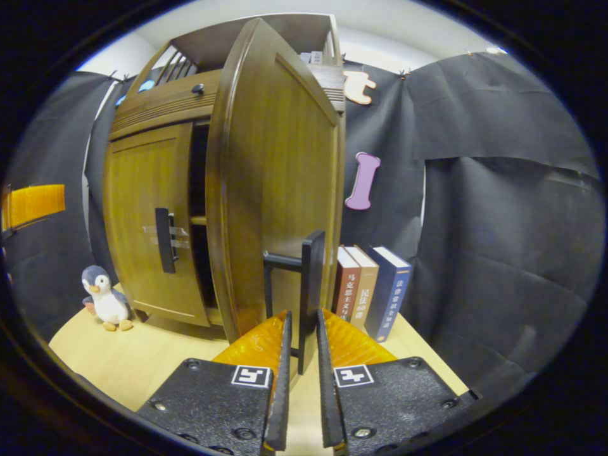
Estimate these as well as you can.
Give the range difference of point (380,298) relative to point (170,238). Measure in metres. Just the number.

0.156

Tell me how far into the scene point (171,308) sits, measured from the camera. Measure in metres. Just the number.

0.406

quick check: point (425,202) or point (360,368) closer to cam?

point (360,368)

Range to point (196,266)? Measure in metres. Just the number.

0.381

